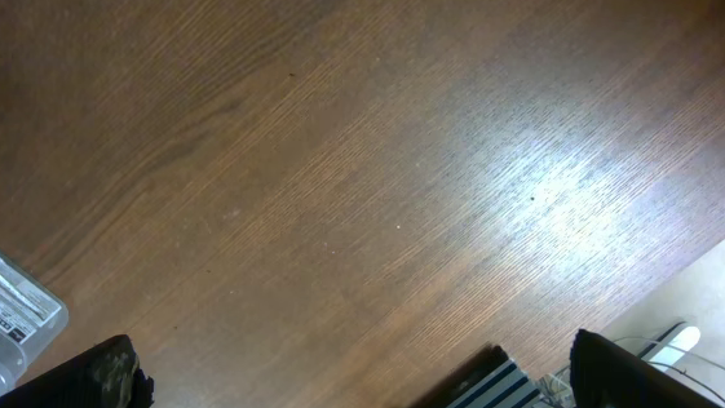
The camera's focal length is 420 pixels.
- Of pixel 450,373 and pixel 281,149, which one is farther from the camera?
- Pixel 450,373.
- What's the spatial distance between pixel 654,7 and pixel 281,149?
- 31.5 cm.
- Distance of pixel 384,185 relative to pixel 450,373?
- 19.9 cm.
- Say whether pixel 248,394 sits closer to the lens than pixel 434,74 does. Write 1 for yes and 0 for no.
- 0
- Taking depth into account, what's the distance between pixel 434,74 and pixel 248,394?
- 32.8 cm.
